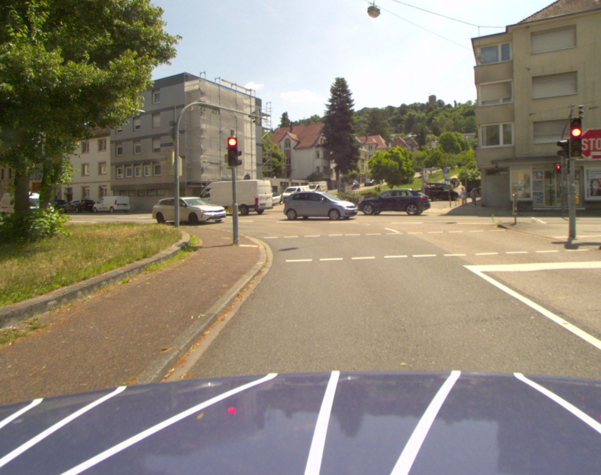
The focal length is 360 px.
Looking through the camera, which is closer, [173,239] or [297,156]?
[173,239]

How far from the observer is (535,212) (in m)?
20.8

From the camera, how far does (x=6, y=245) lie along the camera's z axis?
1026 cm

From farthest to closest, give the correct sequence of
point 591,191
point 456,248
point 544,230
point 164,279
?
point 591,191 > point 544,230 > point 456,248 > point 164,279

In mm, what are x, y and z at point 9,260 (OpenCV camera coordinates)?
(-6236, 433, 8577)

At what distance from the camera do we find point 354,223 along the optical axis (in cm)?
1716

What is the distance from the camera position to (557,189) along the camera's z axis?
81.1 feet

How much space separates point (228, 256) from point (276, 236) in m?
4.27

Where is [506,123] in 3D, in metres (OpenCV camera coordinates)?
(14.36, -7.87, 22.63)

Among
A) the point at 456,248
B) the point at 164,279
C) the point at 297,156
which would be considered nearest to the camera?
the point at 164,279

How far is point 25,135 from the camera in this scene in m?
8.37

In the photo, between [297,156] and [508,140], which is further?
[297,156]

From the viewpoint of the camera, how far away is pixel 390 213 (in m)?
22.4

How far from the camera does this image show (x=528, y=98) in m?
21.1

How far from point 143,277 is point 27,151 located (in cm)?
452

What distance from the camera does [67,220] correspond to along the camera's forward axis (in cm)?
1109

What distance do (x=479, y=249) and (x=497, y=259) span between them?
1403 millimetres

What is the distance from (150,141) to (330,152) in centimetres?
3693

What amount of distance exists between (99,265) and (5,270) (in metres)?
1.66

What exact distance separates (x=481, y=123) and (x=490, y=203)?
620 centimetres

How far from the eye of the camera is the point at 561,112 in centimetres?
2027

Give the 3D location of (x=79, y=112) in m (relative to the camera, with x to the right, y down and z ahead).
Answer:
(-6.83, -3.97, 11.53)

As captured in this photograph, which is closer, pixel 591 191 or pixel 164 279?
pixel 164 279
